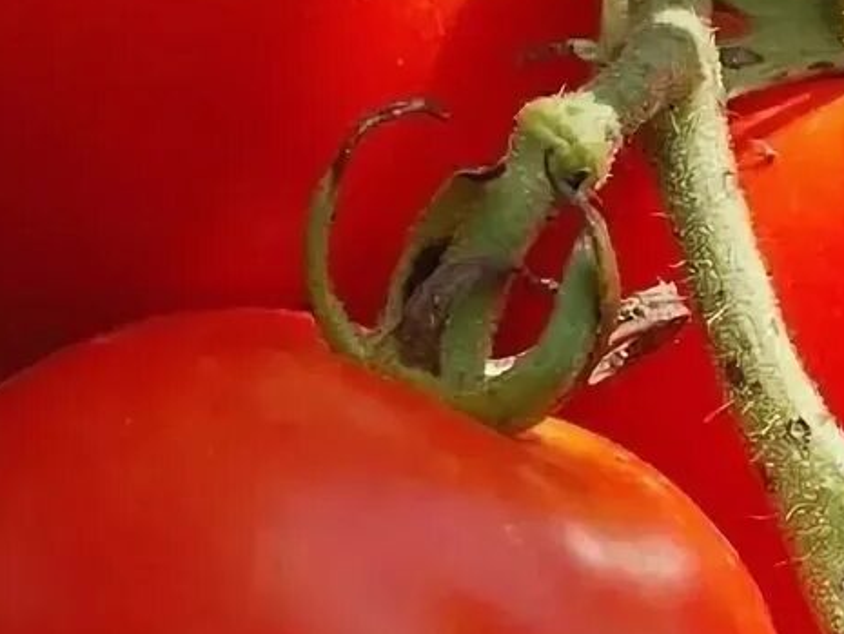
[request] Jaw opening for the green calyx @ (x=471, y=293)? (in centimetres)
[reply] Approx. 2.2 cm
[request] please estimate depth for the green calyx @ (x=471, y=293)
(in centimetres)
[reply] Approx. 27.6 cm
